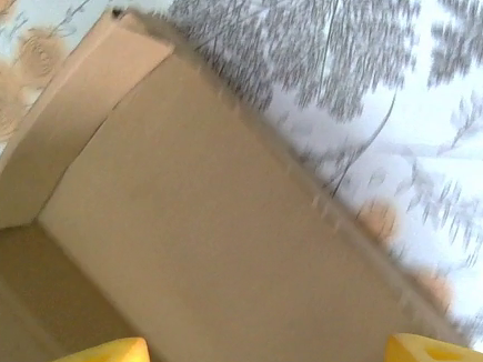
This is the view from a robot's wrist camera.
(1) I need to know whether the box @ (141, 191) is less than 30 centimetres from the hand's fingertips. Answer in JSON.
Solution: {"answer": true}
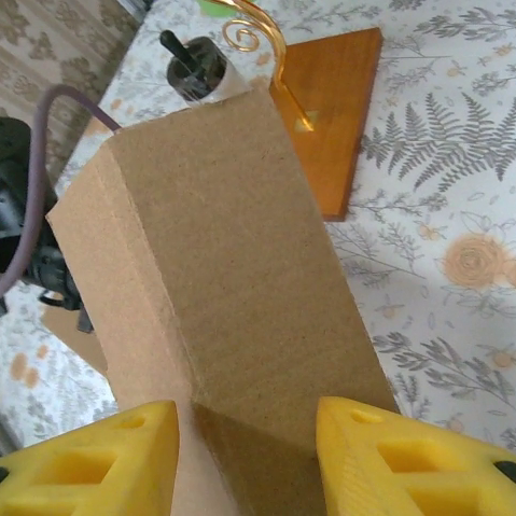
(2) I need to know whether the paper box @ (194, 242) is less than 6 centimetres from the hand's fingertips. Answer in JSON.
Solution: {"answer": true}
